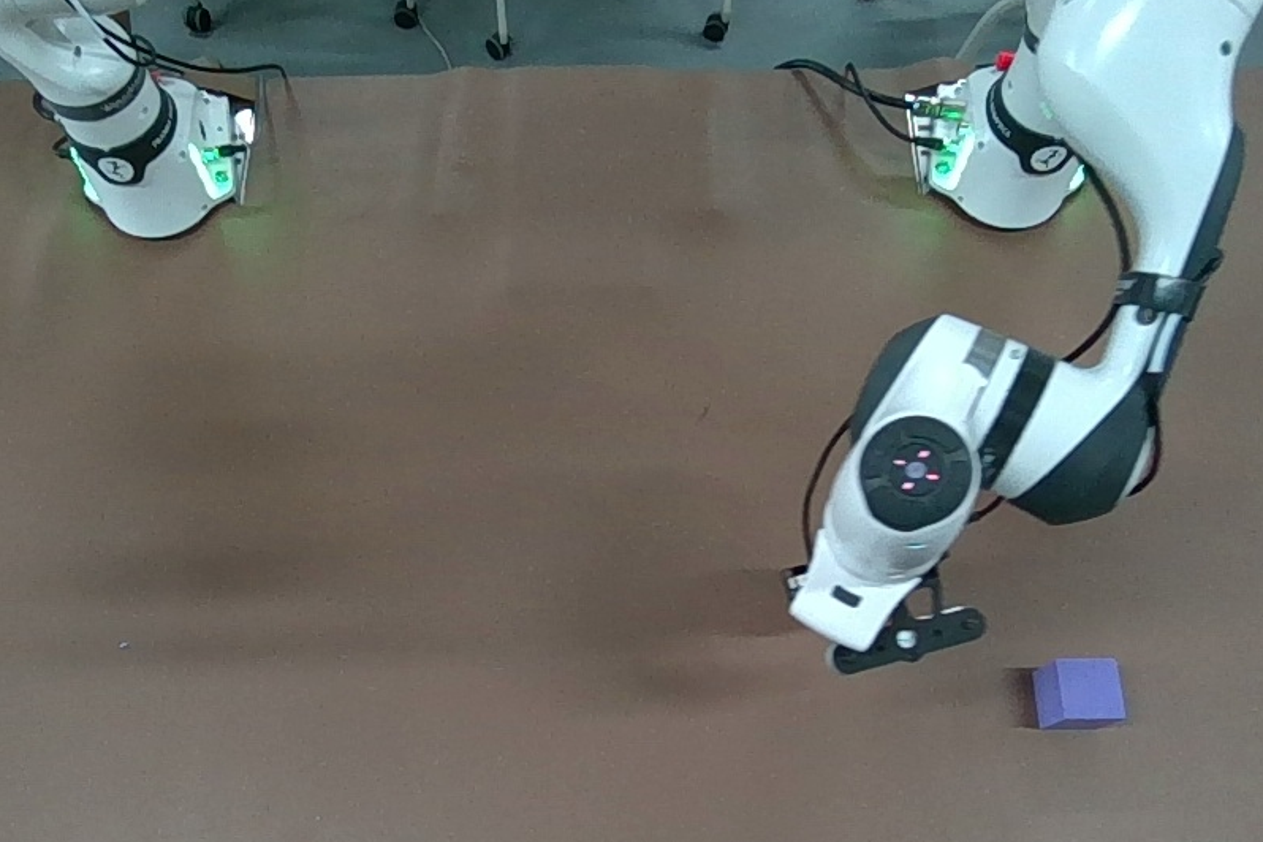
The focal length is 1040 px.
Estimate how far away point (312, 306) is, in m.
1.256
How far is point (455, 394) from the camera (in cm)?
120.9
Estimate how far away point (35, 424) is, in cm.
120.5
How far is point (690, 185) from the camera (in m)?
1.293
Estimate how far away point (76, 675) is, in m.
1.102
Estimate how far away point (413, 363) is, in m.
1.224
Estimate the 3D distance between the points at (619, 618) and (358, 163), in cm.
68.6
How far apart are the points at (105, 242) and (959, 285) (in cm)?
104.9
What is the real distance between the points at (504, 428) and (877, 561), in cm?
60.2
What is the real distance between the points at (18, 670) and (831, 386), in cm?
94.4
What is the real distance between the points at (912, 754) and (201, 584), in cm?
77.1
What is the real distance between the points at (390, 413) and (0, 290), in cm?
51.5
